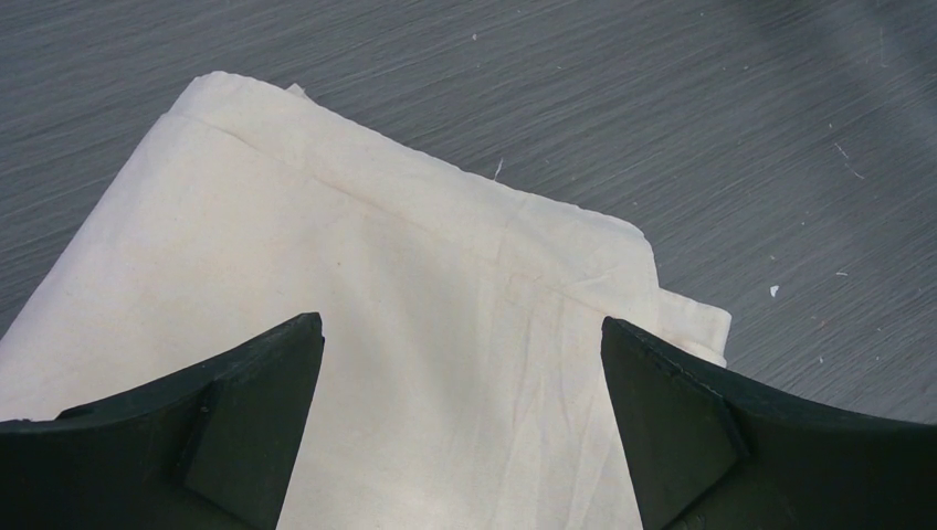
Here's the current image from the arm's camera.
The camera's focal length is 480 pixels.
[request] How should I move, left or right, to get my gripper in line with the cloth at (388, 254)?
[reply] Should be left.
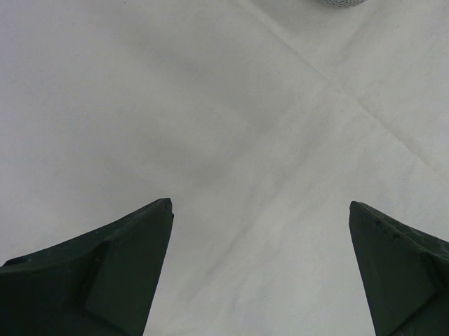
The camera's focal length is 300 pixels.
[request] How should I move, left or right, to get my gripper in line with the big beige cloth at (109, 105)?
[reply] Should be left.
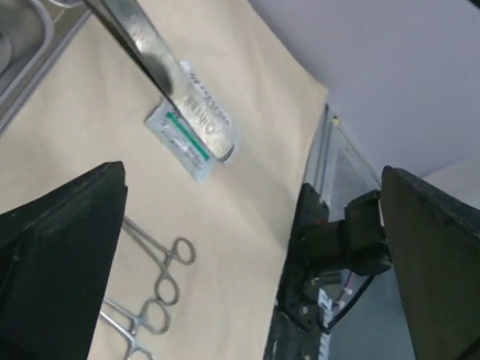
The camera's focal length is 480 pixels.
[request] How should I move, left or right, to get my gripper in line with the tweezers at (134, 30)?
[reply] Should be left.
